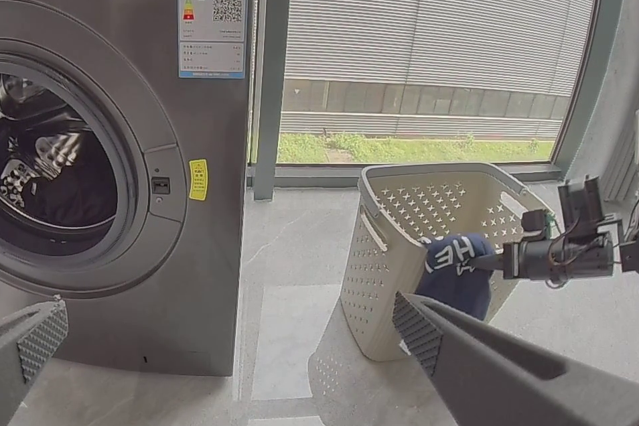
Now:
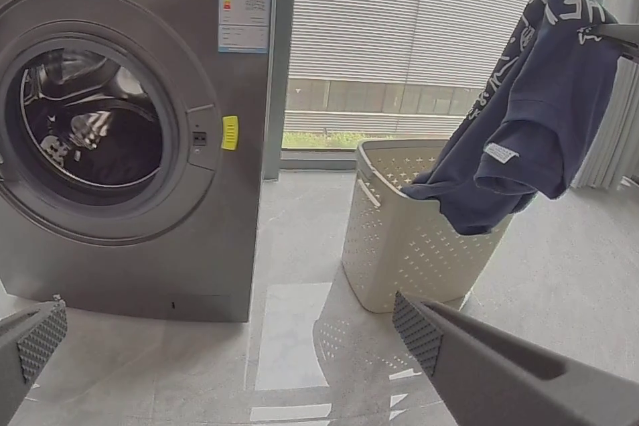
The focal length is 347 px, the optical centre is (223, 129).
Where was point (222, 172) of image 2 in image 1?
[191, 224]
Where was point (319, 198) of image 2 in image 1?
[317, 222]
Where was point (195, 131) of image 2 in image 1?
[155, 176]
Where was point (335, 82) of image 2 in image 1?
[333, 82]
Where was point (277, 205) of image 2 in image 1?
[270, 231]
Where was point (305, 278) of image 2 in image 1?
[299, 314]
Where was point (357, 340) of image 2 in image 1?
[355, 394]
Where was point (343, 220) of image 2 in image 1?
[343, 249]
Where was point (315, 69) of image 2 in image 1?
[313, 69]
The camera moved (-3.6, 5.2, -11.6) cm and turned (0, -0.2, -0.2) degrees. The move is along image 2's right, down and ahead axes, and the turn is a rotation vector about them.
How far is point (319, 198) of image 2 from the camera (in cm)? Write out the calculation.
Same point in image 1: (317, 222)
Lens distortion: small
With the camera's turn undone = (317, 222) rotated by (0, 0.2, 0.2) degrees = (318, 222)
Disparity in y = 222 - 198 = 24 px
Pixels from centre = 222 - 129 = 93 px
Depth = (focal length · move down - pixels from centre · move ahead) / disparity = (347 · 5.2 - 93 · (-11.6)) / 24 = (1804.4 - (-1078.8)) / 24 = 2883.2 / 24 = 120.1 cm
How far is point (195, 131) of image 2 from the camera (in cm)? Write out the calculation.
Same point in image 1: (155, 176)
Lens distortion: small
With the camera's turn undone = (155, 176) rotated by (0, 0.2, 0.2) degrees = (156, 176)
Disparity in y = 176 - 131 = 45 px
Pixels from centre = 176 - 129 = 47 px
Depth = (focal length · move down - pixels from centre · move ahead) / disparity = (347 · 5.2 - 47 · (-11.6)) / 45 = (1804.4 - (-545.2)) / 45 = 2349.6 / 45 = 52.2 cm
